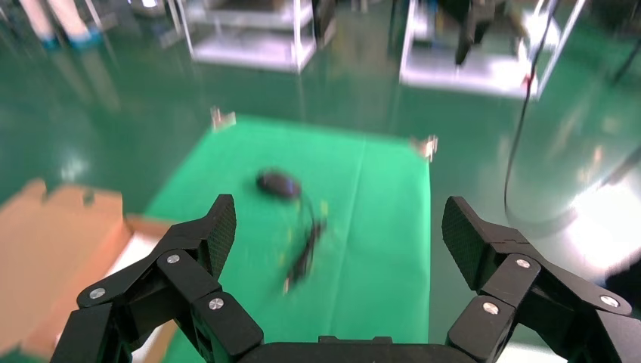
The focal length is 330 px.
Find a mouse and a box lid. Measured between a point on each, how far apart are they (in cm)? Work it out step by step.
Mouse: at (278, 184), depth ~ 68.9 cm
Box lid: at (53, 235), depth ~ 60.8 cm
Difference across the image ~ 42.2 cm
Depth difference = 68.9 - 60.8 = 8.1 cm
Total distance = sqrt(difference across the image**2 + depth difference**2) = sqrt(42.2**2 + 8.1**2) = 43.0 cm
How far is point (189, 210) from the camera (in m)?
0.68
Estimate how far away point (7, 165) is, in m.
1.95
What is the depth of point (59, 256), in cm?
57.6
